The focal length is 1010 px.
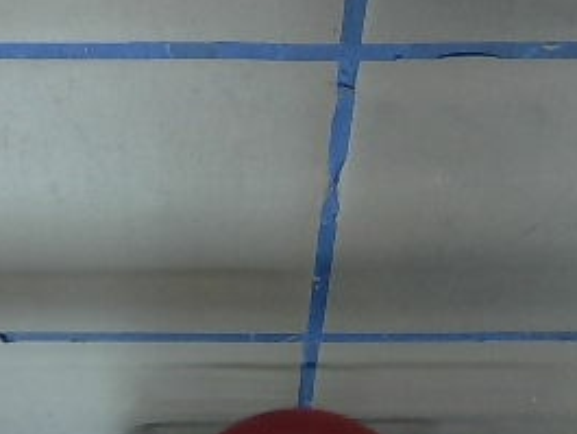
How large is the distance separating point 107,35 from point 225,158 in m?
0.10

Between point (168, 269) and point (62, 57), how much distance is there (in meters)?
0.17

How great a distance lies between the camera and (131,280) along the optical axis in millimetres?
590

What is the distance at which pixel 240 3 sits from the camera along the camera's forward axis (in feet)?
1.44

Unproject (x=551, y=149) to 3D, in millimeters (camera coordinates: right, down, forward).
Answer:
(133, -35, 523)

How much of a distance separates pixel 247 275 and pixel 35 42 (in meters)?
0.20

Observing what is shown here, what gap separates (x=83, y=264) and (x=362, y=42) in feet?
0.72

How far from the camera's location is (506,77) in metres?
0.48

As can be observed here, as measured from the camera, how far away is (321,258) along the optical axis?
584mm

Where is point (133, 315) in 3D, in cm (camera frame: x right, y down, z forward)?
(-9.4, 6.0, 61.7)

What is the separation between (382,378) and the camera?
26.94 inches

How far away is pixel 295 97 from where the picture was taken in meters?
0.49

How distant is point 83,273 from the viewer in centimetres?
58.4

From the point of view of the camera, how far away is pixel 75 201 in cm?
53.5

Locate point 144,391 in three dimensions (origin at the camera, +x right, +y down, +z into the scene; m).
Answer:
(-0.097, 0.117, 0.686)

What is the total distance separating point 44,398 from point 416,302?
0.26m

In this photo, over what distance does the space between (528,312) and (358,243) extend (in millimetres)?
129

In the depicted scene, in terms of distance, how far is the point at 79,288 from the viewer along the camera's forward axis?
59.5 cm
